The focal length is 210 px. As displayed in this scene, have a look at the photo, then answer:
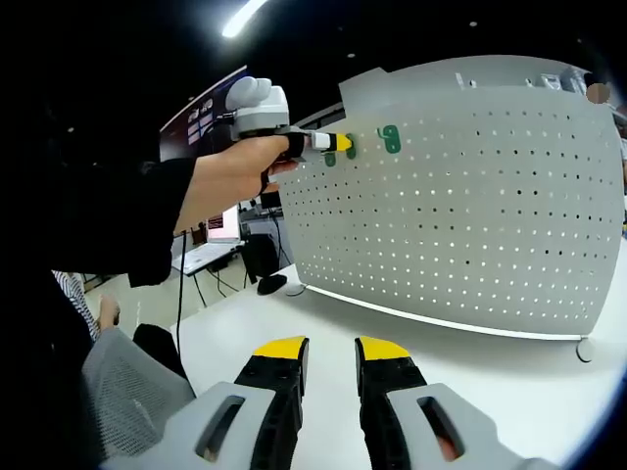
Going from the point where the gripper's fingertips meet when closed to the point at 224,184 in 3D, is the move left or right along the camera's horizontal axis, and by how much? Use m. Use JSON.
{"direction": "left", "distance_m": 0.116}

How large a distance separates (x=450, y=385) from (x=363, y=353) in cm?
22.3

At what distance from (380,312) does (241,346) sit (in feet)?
0.952

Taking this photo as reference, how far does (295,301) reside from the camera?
1.645 ft

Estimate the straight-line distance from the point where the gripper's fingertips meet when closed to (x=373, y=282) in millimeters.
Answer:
276

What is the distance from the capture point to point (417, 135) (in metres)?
0.245

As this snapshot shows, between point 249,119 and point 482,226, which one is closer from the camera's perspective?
point 249,119

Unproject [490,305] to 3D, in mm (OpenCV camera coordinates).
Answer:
(255, 100, 235)

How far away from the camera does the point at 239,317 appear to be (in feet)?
1.499

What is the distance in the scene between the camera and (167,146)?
67.8cm

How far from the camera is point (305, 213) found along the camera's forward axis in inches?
18.31

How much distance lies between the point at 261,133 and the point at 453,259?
0.315 m

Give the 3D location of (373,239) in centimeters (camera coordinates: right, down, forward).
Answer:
(8.4, -0.2, 35.9)

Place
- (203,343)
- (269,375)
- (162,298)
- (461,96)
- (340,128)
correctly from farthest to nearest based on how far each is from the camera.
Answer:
(162,298) > (203,343) > (340,128) > (461,96) > (269,375)

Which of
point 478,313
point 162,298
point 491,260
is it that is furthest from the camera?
point 162,298

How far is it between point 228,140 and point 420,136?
2.010 feet

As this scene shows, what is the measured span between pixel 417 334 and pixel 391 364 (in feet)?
0.935

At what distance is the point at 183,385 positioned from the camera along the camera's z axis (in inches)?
9.04

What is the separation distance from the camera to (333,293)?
506mm

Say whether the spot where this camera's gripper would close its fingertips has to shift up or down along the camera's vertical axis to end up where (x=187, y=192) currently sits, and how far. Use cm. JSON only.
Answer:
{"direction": "up", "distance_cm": 10.3}

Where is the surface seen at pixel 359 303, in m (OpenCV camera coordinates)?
(0.073, 0.139, 0.444)

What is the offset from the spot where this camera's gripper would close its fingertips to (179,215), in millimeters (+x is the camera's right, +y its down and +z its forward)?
(-158, -80, 42)

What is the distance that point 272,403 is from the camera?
4.6cm

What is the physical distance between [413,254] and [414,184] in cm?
11.1

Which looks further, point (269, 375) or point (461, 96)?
point (461, 96)

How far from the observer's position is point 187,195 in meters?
0.167

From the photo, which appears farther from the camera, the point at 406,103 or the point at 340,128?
the point at 340,128
